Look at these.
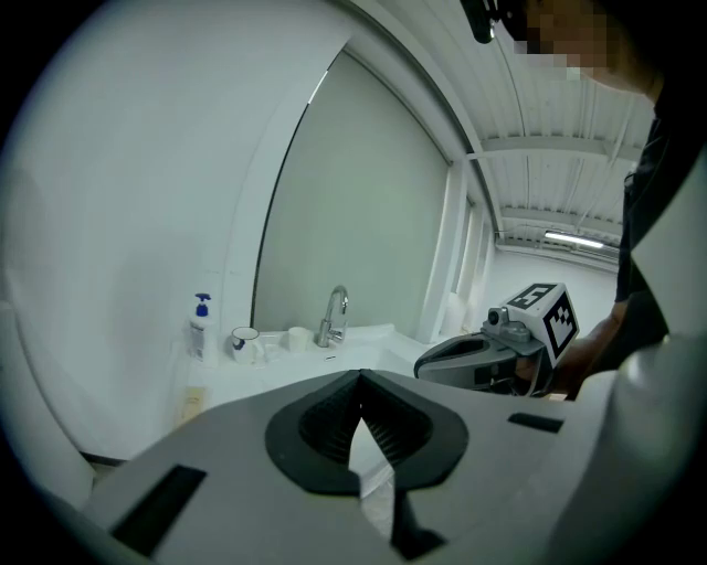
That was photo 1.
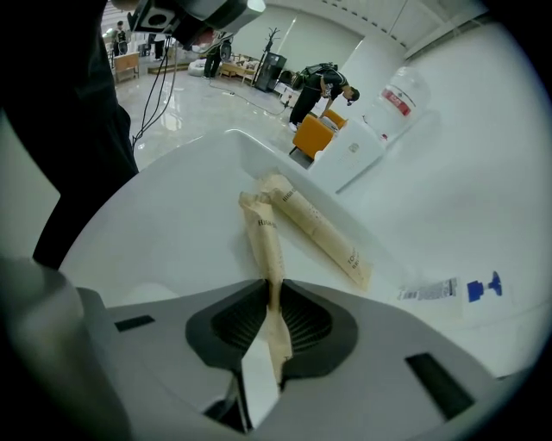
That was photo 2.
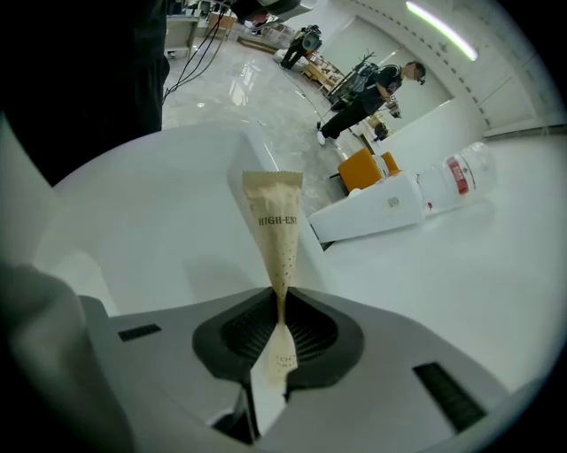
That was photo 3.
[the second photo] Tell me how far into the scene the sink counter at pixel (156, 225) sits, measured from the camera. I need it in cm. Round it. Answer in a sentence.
The z-distance from the camera to the sink counter at pixel (156, 225) is 10 cm.
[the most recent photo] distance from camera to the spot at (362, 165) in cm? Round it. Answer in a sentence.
The photo places the spot at (362, 165) at a depth of 125 cm.
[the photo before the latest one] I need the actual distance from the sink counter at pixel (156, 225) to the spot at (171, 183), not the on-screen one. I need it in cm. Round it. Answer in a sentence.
As the crow flies, the sink counter at pixel (156, 225) to the spot at (171, 183) is 5 cm.
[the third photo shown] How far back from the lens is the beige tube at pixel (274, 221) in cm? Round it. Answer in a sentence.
The range from the camera to the beige tube at pixel (274, 221) is 10 cm.
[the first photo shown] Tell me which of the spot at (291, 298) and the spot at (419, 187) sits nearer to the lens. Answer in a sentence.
Of the spot at (419, 187) and the spot at (291, 298), the one nearer the lens is the spot at (291, 298).
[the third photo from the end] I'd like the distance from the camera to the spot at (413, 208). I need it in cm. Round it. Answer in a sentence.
Relative to the camera, the spot at (413, 208) sits at a depth of 124 cm.
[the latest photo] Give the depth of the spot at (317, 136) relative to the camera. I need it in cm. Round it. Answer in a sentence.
Seen from the camera, the spot at (317, 136) lies at a depth of 174 cm.
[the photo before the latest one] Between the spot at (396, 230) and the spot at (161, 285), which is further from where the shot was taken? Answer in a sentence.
Of the spot at (161, 285) and the spot at (396, 230), the more distant from the viewpoint is the spot at (396, 230).
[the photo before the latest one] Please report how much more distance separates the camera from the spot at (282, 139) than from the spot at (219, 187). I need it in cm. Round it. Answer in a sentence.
How much farther the spot at (282, 139) is than the spot at (219, 187) from the camera: 160 cm.
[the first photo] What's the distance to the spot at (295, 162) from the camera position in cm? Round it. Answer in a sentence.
The spot at (295, 162) has a depth from the camera of 62 cm.
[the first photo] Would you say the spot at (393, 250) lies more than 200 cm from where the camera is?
Nope.
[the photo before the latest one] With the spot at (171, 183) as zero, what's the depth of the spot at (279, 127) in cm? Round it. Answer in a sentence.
Compared with the spot at (171, 183), the spot at (279, 127) is farther from the lens by 175 cm.
